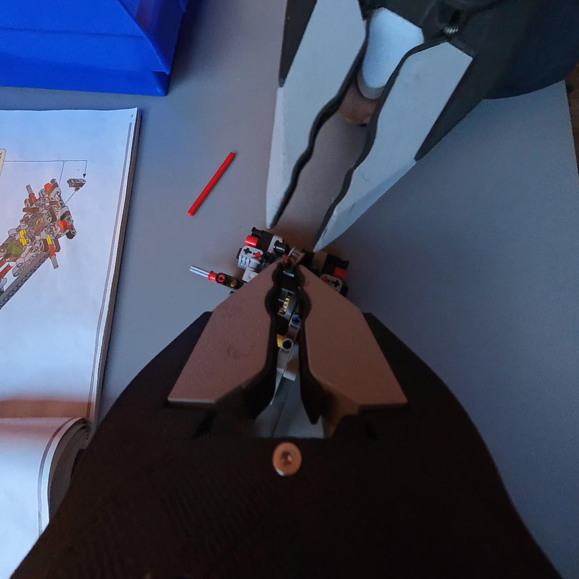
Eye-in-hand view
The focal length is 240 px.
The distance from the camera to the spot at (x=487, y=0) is 9.2 cm.
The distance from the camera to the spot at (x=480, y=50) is 9.9 cm.
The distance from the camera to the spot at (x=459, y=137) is 20.0 cm.
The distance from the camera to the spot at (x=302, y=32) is 10.3 cm.
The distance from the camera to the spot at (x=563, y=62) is 19.0 cm.
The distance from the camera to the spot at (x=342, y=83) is 10.7 cm.
